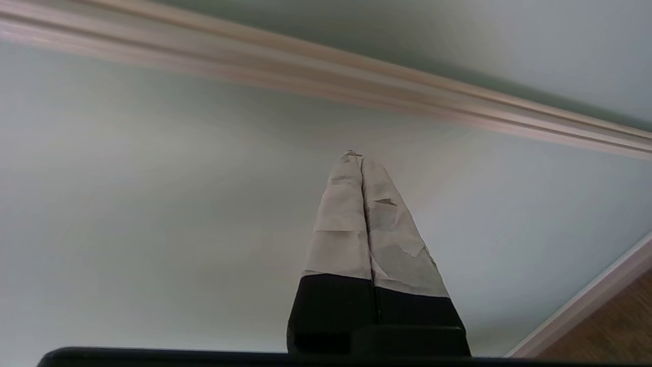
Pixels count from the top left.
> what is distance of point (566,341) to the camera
approx. 564 millimeters
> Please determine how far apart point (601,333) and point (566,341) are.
approx. 57 millimeters
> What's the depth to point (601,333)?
approx. 530 millimeters
